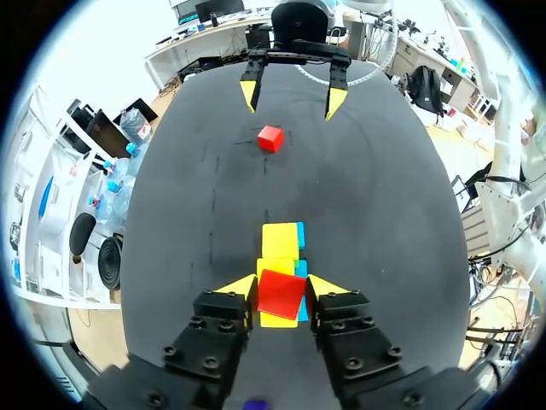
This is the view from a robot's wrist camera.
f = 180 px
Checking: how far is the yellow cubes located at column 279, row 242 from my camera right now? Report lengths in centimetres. Depth: 15 centimetres.
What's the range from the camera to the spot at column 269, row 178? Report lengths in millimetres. Close to 276 millimetres.
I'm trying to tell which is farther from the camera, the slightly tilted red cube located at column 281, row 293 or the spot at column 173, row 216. Probably the spot at column 173, row 216.
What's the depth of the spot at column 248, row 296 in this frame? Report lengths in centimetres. 9 centimetres.
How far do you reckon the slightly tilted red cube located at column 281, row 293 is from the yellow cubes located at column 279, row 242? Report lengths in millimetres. Roughly 48 millimetres.
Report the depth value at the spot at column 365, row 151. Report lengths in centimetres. About 28 centimetres from the camera.
